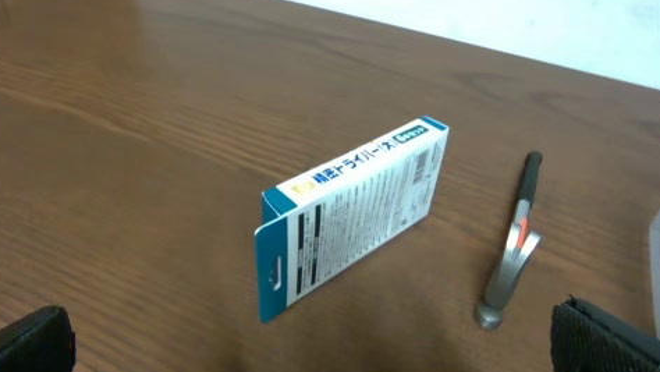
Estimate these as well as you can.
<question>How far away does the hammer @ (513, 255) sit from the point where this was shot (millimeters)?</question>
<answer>285</answer>
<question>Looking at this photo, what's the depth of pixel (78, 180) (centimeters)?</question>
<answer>33.2</answer>
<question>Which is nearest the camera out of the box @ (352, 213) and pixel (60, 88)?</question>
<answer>box @ (352, 213)</answer>
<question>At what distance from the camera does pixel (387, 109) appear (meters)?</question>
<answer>0.446</answer>
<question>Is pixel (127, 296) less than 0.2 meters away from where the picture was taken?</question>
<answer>No</answer>
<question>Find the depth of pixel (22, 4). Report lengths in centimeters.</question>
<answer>53.8</answer>
